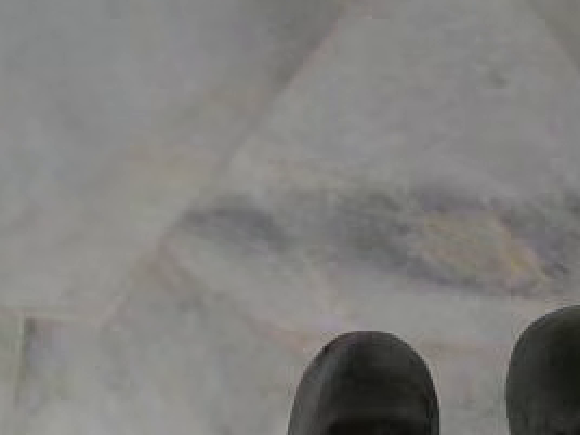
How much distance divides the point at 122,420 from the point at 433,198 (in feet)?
0.952

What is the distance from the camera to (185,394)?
26.90 inches

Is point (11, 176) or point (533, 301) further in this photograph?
point (11, 176)

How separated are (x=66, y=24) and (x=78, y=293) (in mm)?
221

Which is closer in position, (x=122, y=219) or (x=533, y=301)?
(x=533, y=301)

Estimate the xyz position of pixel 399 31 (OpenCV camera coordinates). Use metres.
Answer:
(0.084, -0.140, 0.703)

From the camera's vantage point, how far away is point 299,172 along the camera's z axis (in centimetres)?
69.9

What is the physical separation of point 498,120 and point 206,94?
22.9cm

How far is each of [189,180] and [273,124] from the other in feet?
0.258

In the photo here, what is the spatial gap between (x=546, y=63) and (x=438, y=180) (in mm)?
119

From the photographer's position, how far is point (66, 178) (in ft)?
2.450

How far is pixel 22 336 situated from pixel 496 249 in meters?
0.373

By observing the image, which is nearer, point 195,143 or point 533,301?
point 533,301

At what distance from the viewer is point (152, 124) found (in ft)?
2.425

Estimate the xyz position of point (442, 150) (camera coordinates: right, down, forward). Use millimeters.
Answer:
(114, -49, 674)

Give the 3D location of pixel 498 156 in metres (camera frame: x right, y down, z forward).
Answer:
(0.155, -0.044, 0.662)

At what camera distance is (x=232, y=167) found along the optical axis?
28.11 inches

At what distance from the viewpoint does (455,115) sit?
67.7 cm

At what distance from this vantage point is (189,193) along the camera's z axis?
2.356 feet

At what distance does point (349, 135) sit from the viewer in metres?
0.695

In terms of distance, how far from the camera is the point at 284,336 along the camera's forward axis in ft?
2.213
